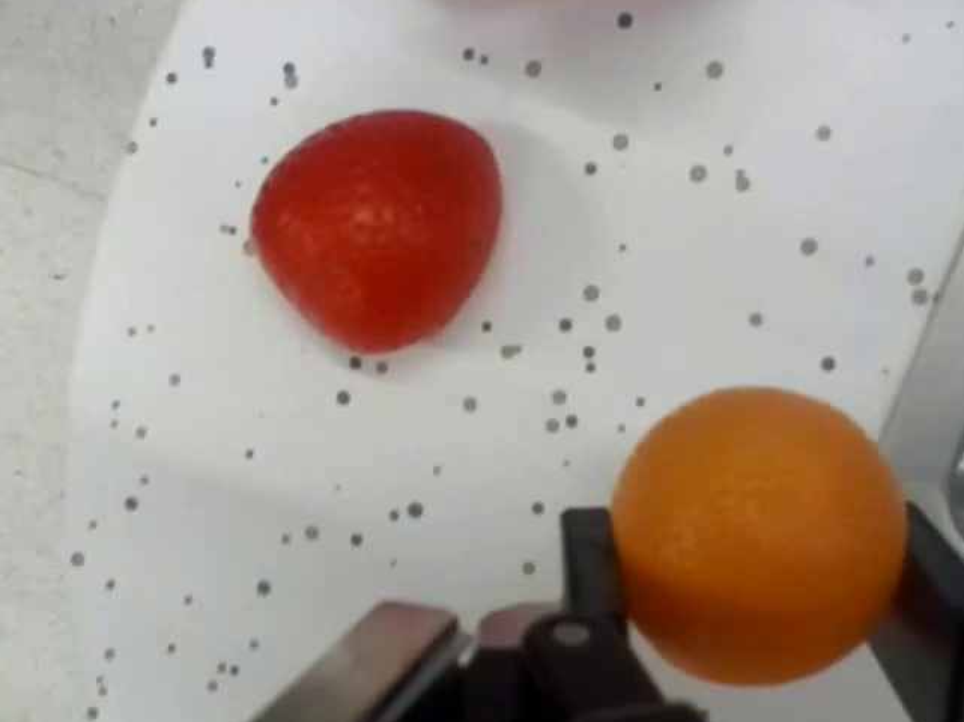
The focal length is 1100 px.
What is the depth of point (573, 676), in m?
0.116
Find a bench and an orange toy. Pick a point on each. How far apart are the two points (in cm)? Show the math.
Bench: pixel (688, 260), depth ≈ 21.6 cm
Orange toy: pixel (758, 533), depth ≈ 14.7 cm
Offset in the image plane ≈ 4.8 cm
Depth offset = 21.6 − 14.7 = 6.9 cm
Distance = √(offset in the image plane² + depth offset²) = √(4.8² + 6.9²) = 8.4 cm
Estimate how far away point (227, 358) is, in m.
0.230
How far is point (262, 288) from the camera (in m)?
0.227
